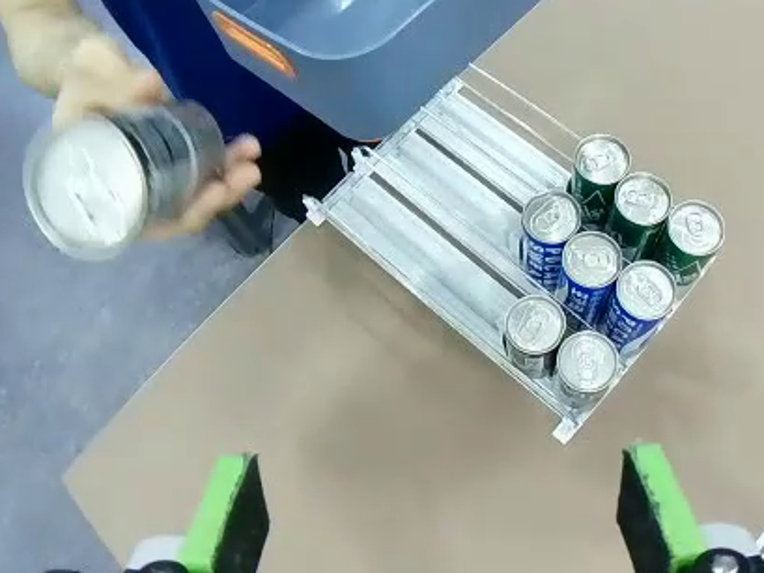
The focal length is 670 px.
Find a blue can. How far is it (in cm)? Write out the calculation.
Pixel: (593, 258)
Edges: (563, 267), (611, 286)
Apparent size = √((611 − 563)² + (286 − 267)²) = 52 px
True size ≈ 4.4 cm
Depth = focal length × true size / apparent size = 670 × 4.4 / 52 = 56.7 cm
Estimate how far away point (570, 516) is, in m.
0.62
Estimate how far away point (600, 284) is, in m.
0.55
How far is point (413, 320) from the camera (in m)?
0.70
